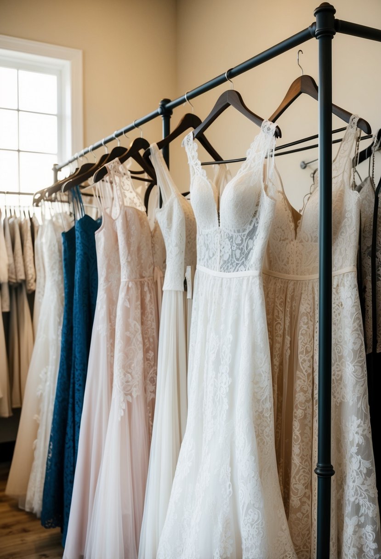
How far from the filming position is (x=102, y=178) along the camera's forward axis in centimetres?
192

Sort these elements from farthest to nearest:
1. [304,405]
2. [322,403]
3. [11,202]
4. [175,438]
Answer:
[11,202] → [175,438] → [304,405] → [322,403]

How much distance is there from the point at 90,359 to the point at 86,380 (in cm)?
9

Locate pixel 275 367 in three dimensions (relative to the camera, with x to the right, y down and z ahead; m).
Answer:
(0.25, 0.26, 1.51)

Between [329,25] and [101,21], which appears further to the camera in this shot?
[101,21]

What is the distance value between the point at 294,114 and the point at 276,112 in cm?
130

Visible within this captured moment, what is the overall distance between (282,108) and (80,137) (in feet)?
8.01

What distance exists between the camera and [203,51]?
11.7 feet

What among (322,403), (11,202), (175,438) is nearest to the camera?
(322,403)

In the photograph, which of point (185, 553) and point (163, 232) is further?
point (163, 232)

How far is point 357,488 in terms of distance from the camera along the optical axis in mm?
1261

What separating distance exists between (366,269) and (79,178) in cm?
127

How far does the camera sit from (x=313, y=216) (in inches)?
57.8

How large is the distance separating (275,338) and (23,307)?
7.04 ft

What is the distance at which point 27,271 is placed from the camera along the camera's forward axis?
10.4ft

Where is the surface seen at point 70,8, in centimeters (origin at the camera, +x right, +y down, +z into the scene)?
(-84, -188, 355)

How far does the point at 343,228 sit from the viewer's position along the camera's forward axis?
53.9 inches

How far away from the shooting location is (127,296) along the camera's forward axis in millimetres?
1858

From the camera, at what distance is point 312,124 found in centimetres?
255

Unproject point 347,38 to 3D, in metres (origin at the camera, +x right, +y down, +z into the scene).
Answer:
(0.71, -1.09, 2.32)

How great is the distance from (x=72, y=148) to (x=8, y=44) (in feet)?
2.48

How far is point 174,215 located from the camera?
175cm

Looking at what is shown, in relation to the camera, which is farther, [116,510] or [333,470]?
[116,510]
